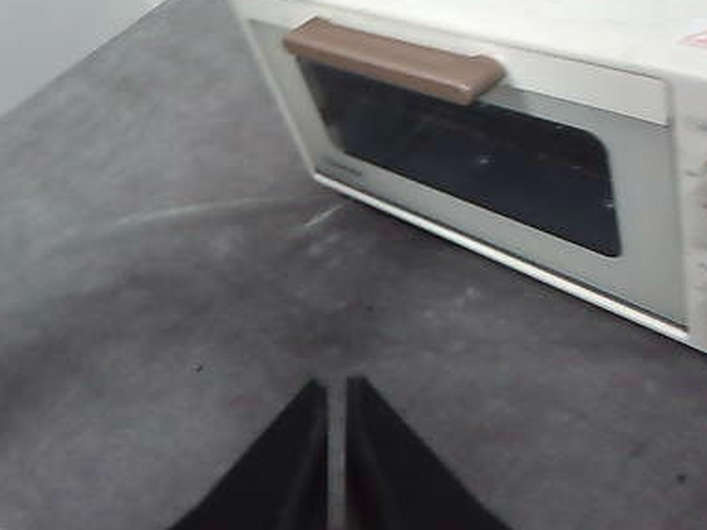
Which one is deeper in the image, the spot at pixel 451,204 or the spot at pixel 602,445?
spot at pixel 451,204
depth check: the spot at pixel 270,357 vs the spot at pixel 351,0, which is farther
spot at pixel 270,357
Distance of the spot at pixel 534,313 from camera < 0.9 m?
yes
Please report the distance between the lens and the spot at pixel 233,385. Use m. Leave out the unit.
0.546
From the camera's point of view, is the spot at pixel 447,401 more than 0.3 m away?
yes
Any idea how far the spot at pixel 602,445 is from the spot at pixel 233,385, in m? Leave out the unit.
0.231
